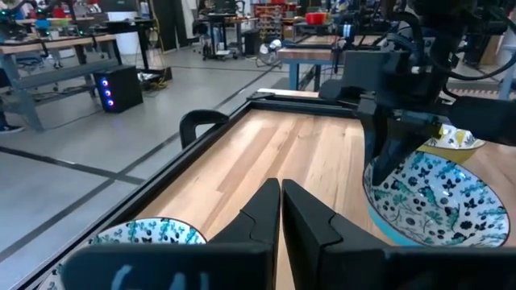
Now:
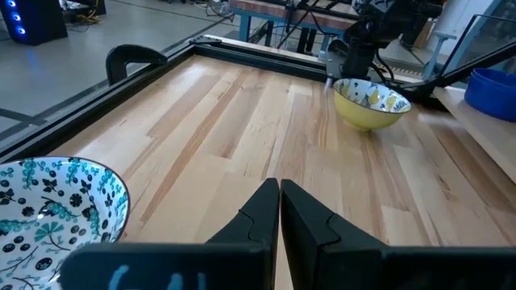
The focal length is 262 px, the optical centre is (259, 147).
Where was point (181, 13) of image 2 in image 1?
[234, 68]
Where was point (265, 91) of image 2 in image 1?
[322, 137]
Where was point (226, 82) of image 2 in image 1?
[283, 132]
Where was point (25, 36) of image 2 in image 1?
[113, 107]
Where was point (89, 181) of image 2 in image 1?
[177, 238]
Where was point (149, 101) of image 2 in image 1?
[217, 158]
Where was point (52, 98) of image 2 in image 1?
[132, 155]
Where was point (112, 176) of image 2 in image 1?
[196, 233]
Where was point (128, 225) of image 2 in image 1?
hidden
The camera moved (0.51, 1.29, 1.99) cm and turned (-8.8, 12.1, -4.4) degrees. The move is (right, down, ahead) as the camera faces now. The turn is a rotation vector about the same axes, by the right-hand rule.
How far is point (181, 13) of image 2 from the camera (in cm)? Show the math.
Same point in image 1: (234, 68)
Lens distortion: small
With the camera's turn undone = (234, 68) rotated by (8.8, -12.1, 4.4) degrees = (181, 13)
Disparity in x = 181 - 181 = 0 px, too small to triangulate
Depth by eye ~ 445.1 cm
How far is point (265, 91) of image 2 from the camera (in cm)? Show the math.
Same point in image 1: (322, 137)
Lens distortion: small
With the camera's turn undone = (322, 137) rotated by (8.8, -12.1, 4.4) degrees = (268, 100)
Disparity in y = 100 - 91 = 9 px, too small to triangulate
Depth by eye ~ 48.9 cm
